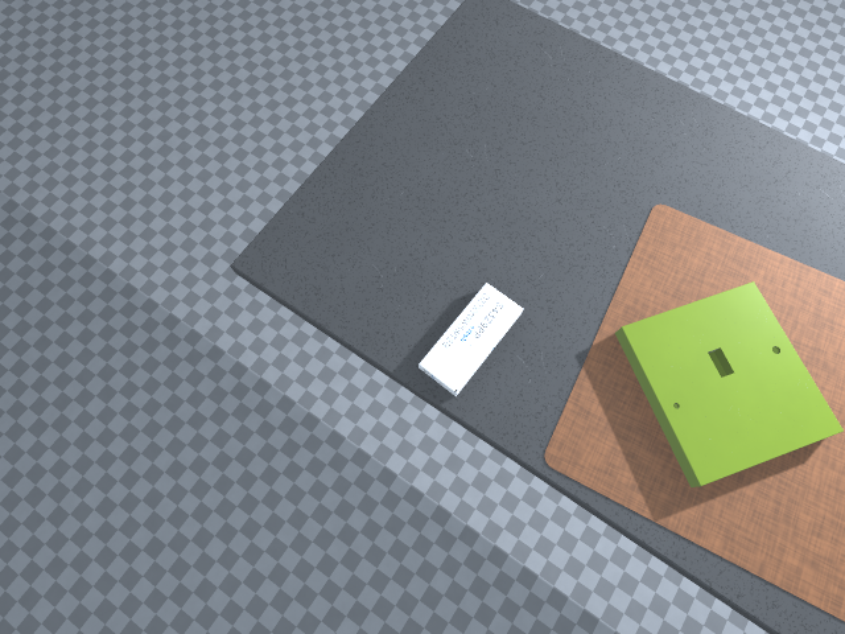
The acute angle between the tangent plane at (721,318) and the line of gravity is 90 degrees.
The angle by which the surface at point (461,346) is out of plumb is 90 degrees.
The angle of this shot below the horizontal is 70 degrees.
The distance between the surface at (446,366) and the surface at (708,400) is 300 millimeters.
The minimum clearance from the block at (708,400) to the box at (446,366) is 117 millimeters.
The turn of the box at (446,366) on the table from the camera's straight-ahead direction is 38 degrees.
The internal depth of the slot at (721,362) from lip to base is 16 millimeters.
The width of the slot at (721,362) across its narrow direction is 17 millimeters.
